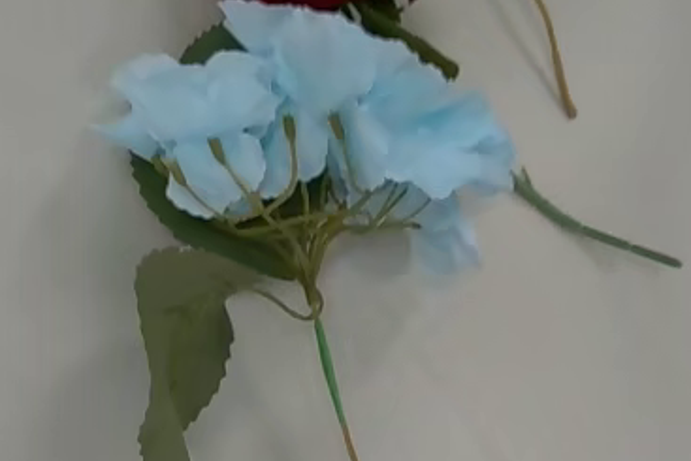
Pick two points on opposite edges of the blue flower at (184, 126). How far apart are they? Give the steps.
True size ~ 4.7 cm
Opposite edges: (126, 116), (261, 141)
Size in the image = sqrt((261 - 126)**2 + (141 - 116)**2) = 137 px
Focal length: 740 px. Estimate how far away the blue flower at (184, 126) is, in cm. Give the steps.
Depth = focal length * true size / size in the image = 740 * 4.7 / 137 = 25.4 cm
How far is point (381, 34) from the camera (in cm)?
30.1
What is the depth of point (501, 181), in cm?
27.6
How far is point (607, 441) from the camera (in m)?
0.418
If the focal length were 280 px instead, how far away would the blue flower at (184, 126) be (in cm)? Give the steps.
Depth = focal length * true size / size in the image = 280 * 4.7 / 137 = 9.6 cm
